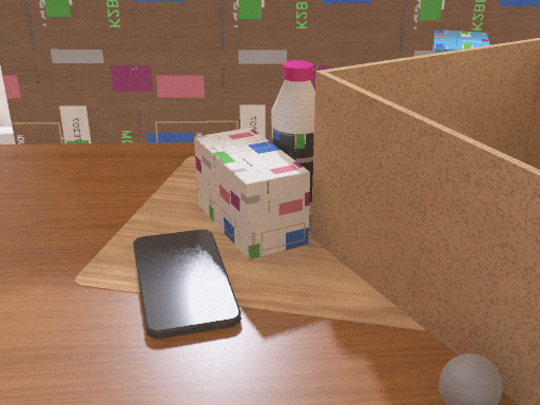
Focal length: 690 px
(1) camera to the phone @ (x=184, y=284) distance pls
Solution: Approx. 599 mm.
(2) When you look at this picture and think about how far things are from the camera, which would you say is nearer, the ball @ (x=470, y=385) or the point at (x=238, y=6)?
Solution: The ball @ (x=470, y=385).
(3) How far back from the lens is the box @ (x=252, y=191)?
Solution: Approx. 619 mm.
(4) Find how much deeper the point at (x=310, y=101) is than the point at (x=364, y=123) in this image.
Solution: Approx. 119 mm.
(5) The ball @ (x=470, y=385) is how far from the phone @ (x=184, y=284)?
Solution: Approx. 265 mm.
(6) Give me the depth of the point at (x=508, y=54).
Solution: Approx. 713 mm.
